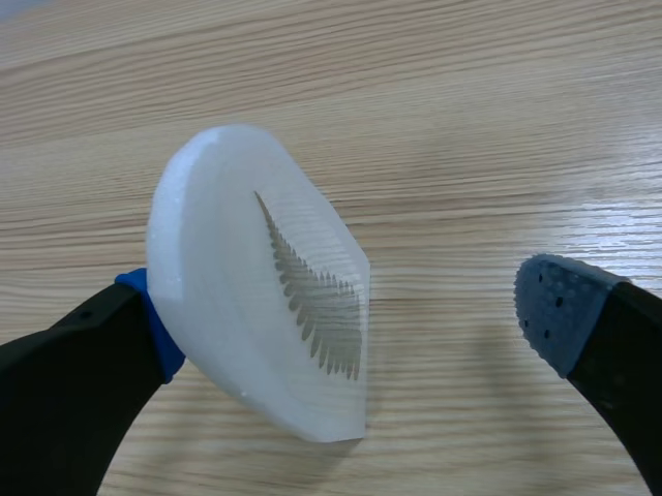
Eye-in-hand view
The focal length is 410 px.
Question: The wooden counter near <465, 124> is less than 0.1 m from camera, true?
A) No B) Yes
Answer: A

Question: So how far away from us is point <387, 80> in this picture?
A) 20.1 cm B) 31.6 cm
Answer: A

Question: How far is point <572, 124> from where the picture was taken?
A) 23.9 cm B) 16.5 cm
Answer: B

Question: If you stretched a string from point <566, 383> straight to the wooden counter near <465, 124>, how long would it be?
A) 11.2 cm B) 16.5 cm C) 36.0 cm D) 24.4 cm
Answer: A

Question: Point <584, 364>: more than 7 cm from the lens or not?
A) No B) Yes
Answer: B

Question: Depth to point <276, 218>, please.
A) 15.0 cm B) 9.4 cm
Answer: B

